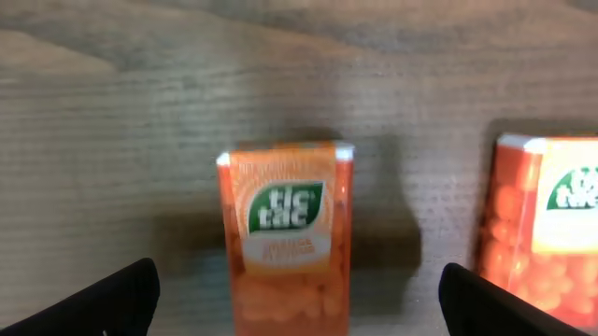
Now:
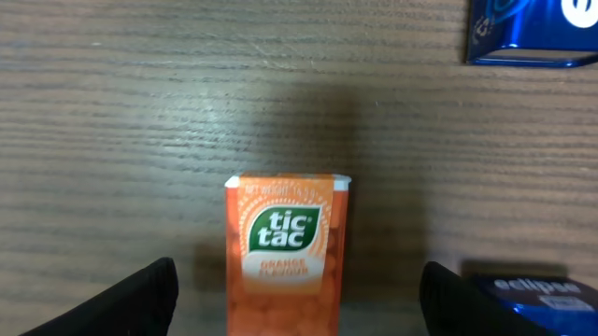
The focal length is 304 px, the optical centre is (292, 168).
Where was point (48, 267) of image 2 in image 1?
out of view
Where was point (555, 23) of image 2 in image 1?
out of view
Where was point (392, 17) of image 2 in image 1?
out of view
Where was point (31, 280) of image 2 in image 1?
out of view
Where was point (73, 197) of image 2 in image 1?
out of view
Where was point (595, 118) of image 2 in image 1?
out of view
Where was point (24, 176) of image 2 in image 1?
out of view
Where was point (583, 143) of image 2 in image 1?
out of view
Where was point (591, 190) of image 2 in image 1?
out of view
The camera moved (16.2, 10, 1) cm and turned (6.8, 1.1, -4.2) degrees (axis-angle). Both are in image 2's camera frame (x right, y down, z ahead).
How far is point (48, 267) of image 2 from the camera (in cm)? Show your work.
Same point in image 1: out of view, so can't triangulate
Depth ≈ 10.5 cm
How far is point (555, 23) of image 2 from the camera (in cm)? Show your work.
Same point in image 1: out of view, so can't triangulate
Depth ≈ 8.4 cm
